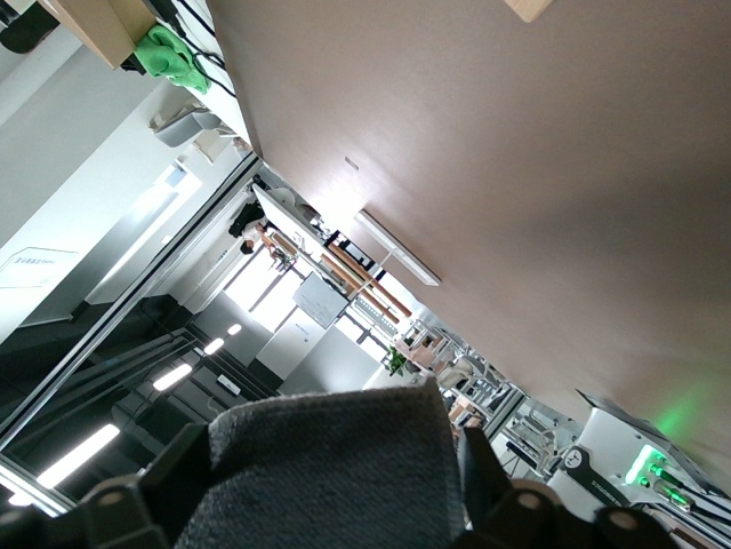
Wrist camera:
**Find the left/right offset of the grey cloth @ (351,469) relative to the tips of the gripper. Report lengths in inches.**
0.2 inches to the right

